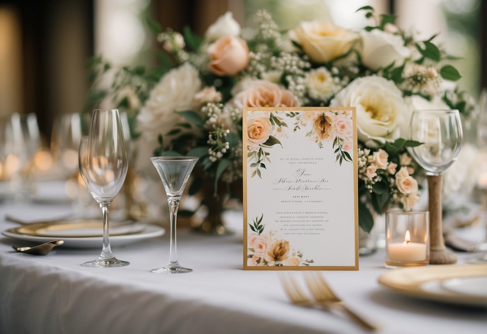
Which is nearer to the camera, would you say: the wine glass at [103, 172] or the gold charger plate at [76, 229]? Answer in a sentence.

From the camera's viewpoint, the closer of the wine glass at [103, 172] and the gold charger plate at [76, 229] is the wine glass.

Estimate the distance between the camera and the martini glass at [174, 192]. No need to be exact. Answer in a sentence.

The range from the camera to the martini glass at [174, 192] is 90 centimetres.

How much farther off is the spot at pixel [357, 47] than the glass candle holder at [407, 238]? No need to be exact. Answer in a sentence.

Along the depth axis, the spot at pixel [357, 47] lies beyond the glass candle holder at [407, 238] by 17 centimetres.

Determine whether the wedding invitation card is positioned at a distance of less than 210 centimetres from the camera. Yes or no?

Yes

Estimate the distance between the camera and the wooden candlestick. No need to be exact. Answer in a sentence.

Looking through the camera, the wooden candlestick is about 98 centimetres away.

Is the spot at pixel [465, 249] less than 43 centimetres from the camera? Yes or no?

No

